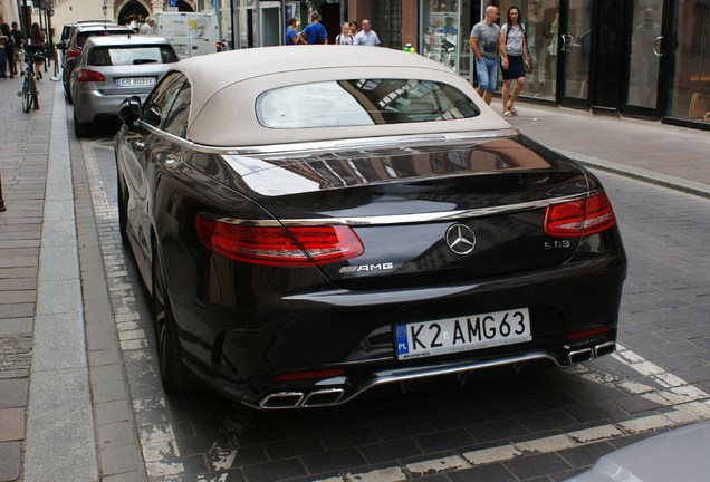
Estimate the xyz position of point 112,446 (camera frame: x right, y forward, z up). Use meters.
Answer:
(-1.03, 3.88, -0.88)

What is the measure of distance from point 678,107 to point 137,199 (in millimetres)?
11046

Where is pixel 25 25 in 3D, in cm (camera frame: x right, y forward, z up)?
(-1506, 4162, 986)

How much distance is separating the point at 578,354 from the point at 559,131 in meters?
11.1

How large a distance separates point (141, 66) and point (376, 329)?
12210 mm

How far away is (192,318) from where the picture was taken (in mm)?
3811

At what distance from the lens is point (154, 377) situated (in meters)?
4.66

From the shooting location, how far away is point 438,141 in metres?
4.29

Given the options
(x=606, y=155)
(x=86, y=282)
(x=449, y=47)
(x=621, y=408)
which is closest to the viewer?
(x=621, y=408)

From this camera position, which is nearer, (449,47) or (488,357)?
(488,357)

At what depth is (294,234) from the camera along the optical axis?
344cm

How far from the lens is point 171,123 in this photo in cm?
526

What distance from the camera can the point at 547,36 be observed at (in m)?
18.0

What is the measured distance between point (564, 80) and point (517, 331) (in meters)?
14.6

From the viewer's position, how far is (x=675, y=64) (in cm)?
1430

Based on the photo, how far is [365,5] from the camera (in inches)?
1142

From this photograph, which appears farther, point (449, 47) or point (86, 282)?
point (449, 47)

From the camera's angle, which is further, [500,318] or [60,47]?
[60,47]

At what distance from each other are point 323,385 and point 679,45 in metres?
12.5

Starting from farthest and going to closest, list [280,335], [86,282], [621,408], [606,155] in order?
[606,155]
[86,282]
[621,408]
[280,335]

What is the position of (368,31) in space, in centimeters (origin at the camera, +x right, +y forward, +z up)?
(32, 2109, 484)

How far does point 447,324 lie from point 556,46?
15.1m

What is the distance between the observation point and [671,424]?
397 centimetres
